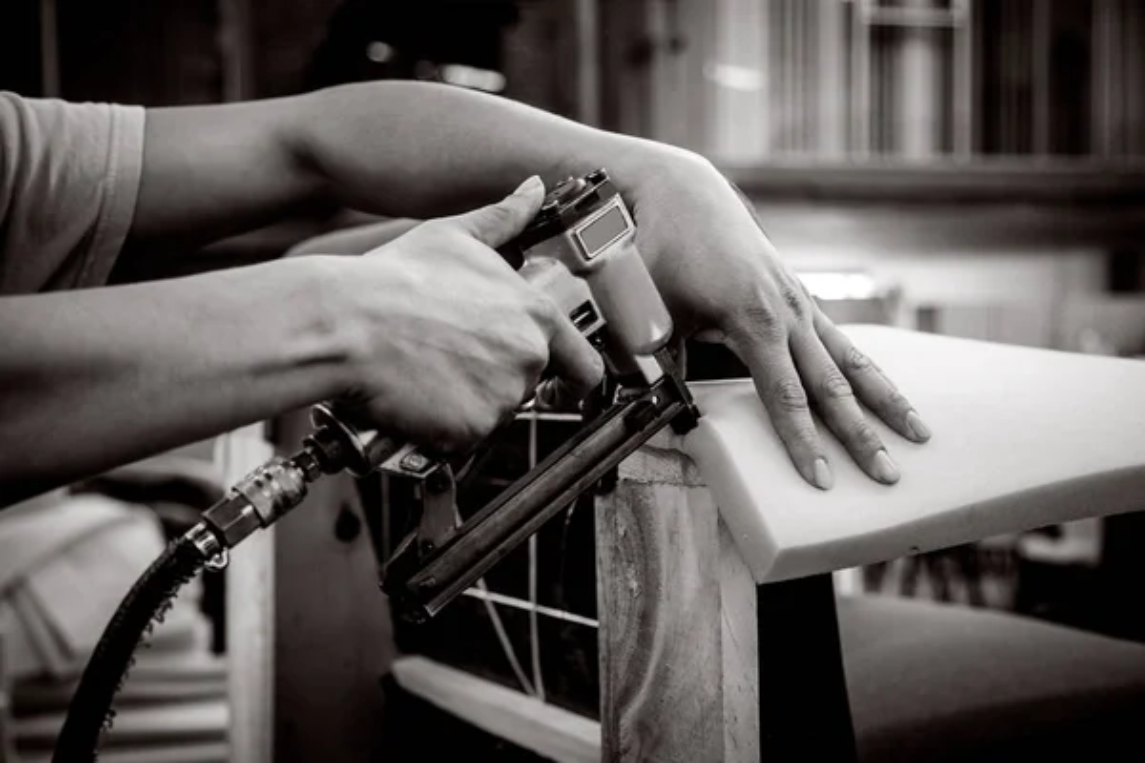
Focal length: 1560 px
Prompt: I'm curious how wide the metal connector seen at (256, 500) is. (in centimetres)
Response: roughly 2.5 centimetres

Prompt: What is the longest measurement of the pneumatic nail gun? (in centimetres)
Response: 26.0 centimetres or so.

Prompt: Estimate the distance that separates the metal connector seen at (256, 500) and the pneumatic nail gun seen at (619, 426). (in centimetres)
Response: Just about 18.9 centimetres.

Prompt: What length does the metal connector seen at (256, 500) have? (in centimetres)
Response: Somewhere around 5.2 centimetres.

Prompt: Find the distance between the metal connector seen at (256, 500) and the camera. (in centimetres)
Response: Approximately 74.0 centimetres.

